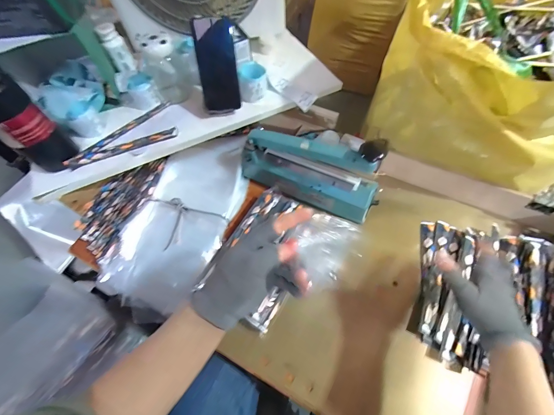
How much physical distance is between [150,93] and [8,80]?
0.735 feet

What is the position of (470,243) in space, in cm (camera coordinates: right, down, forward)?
(36.7, 6.7, 49.6)

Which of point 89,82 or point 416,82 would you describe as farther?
point 89,82

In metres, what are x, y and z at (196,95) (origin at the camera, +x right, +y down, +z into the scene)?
(-0.182, -0.252, 0.588)

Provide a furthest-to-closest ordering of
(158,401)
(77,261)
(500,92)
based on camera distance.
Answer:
(77,261)
(500,92)
(158,401)

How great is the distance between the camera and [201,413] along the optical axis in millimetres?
437

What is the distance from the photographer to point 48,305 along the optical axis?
4.212ft

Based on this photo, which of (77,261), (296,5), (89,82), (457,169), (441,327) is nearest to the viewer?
(441,327)

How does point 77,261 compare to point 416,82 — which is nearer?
point 416,82

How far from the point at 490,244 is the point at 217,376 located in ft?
1.851

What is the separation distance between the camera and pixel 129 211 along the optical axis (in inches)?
22.50

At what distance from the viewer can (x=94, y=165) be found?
52.3cm

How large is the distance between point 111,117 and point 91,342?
0.469m

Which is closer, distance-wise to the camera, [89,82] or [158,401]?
[158,401]

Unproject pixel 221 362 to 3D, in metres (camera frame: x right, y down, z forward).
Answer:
(-0.101, 0.285, 0.480)

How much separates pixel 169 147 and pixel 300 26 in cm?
160.0

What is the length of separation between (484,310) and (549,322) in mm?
203

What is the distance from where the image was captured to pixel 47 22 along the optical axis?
45.2 centimetres

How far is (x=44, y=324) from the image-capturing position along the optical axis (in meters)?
1.291

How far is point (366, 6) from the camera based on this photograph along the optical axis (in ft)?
3.834

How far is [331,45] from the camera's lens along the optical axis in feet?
4.355

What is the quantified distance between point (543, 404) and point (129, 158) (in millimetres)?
692

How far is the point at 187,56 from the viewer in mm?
615
